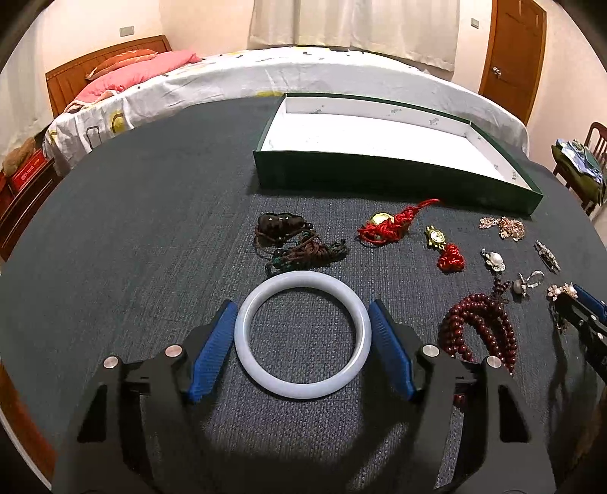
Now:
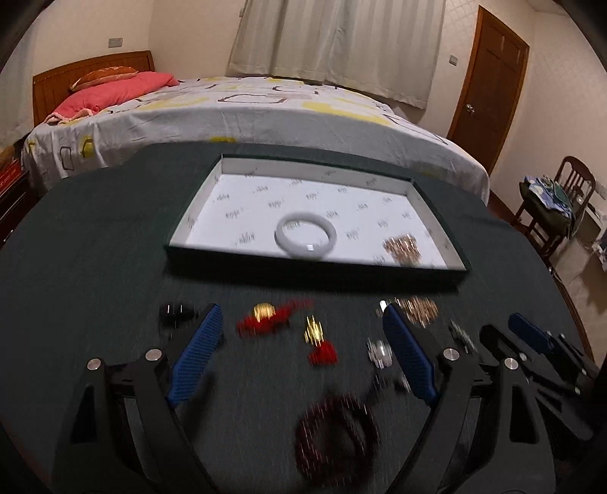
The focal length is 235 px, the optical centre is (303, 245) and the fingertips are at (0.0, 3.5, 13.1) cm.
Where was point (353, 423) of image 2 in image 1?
[485, 324]
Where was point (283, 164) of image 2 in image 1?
[349, 102]
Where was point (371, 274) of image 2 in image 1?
[471, 186]
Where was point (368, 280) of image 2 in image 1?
[466, 194]
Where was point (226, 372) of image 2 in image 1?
[358, 278]
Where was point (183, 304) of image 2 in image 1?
[289, 214]
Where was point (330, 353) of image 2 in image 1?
[458, 257]
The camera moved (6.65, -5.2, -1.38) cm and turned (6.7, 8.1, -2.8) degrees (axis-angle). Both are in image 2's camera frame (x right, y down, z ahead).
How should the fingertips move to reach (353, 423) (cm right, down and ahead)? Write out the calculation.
Match in image 1: (485, 324)
Lens distortion: too large to triangulate
Depth by eye ~ 12.8 cm
Right of the camera ~ 3.5 cm
Down from the camera ~ 12.6 cm
Offset = (right, down, depth) - fingertips = (3.5, 12.6, 12.8) - (0.0, 3.5, 13.1) = (3.5, 9.1, -0.3) cm
Would closing now pinch that exact spot? no
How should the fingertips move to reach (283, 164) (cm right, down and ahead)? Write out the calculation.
Match in image 1: (349, 102)
Lens distortion: too large to triangulate
Depth by eye ~ 34.6 cm
Right of the camera ~ -3.1 cm
Down from the camera ~ -12.5 cm
Offset = (right, down, depth) - fingertips = (-3.1, -12.5, 34.6) - (0.0, 3.5, 13.1) = (-3.1, -16.0, 21.5) cm
Would closing now pinch that exact spot? no
